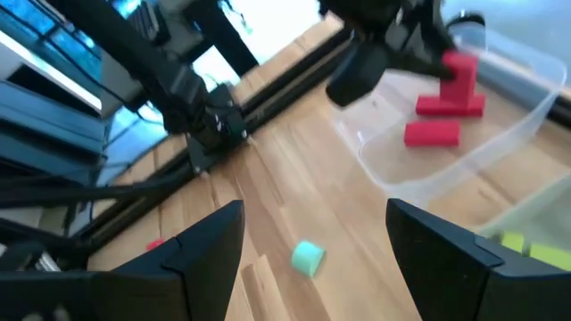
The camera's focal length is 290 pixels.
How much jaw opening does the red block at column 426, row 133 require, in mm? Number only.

32

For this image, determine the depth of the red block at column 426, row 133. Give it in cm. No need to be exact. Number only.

35

